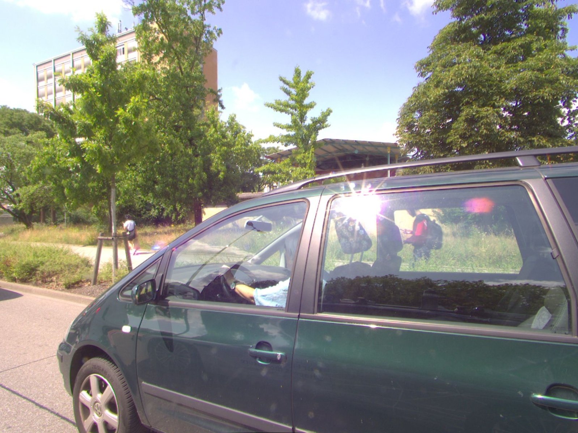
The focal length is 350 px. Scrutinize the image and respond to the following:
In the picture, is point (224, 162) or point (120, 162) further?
point (224, 162)

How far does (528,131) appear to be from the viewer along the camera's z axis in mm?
12991

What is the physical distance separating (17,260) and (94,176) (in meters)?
3.42

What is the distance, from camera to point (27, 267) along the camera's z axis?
8.66 metres

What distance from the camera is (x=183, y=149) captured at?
884cm

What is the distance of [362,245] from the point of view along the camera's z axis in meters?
1.63

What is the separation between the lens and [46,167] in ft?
56.1

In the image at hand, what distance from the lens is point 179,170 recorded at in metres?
18.8

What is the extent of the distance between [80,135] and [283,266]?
19.7 ft

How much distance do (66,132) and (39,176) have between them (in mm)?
12682

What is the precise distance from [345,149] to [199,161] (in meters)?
34.1

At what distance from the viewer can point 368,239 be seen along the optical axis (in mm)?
1698

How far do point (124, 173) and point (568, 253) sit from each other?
9.05 metres

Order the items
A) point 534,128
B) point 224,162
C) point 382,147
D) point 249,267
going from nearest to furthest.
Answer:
point 249,267
point 534,128
point 224,162
point 382,147

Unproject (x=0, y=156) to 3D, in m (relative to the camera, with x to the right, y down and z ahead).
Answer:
(-24.14, -4.89, 28.37)

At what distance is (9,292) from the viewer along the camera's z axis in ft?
25.2

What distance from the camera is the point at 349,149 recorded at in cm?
4304

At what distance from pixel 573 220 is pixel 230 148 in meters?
17.5

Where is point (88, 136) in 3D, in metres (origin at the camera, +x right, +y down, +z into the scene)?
(-4.21, -1.63, 7.23)

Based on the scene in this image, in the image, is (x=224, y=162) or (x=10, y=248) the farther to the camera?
(x=224, y=162)

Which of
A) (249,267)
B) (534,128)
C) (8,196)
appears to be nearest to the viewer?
(249,267)

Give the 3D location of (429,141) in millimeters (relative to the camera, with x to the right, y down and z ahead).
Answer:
(5569, -2843, 14539)
